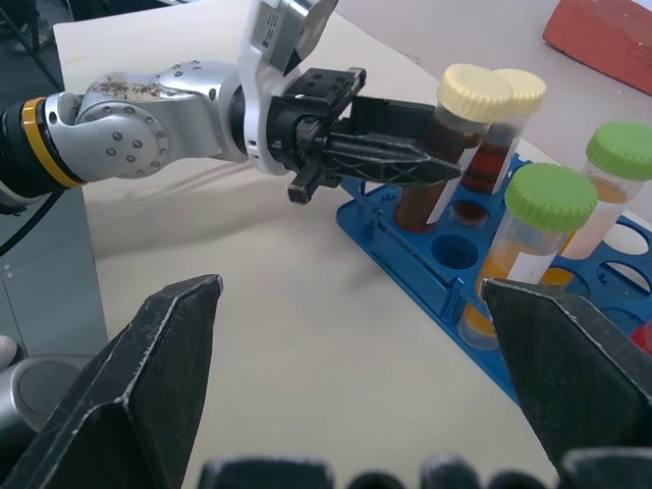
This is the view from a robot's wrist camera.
Of the spot at 209,241 and the spot at 484,126, the shallower in depth is the spot at 484,126.
Judging by eye, the spot at 183,191 is 34cm from the camera.
Between the spot at 544,422 and the spot at 384,253, the nearer to the camera turns out to be the spot at 544,422.
The depth of the spot at 145,225 is 31cm.
The spot at 278,28 has a depth from the camera of 20cm.
The actual distance between the spot at 384,253 and the spot at 544,422 is close to 20cm.
